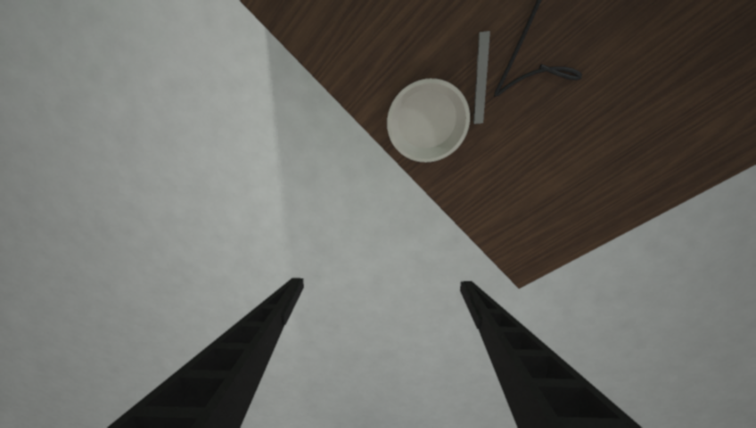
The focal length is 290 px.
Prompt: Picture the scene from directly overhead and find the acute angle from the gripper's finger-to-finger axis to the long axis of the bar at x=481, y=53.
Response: 84°

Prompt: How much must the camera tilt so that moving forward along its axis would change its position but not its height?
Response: 59°

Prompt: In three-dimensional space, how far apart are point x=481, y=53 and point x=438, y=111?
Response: 2.4 inches

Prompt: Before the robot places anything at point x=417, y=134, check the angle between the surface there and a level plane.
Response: 0°

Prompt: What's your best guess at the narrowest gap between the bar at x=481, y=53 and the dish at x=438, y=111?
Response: 0.4 inches

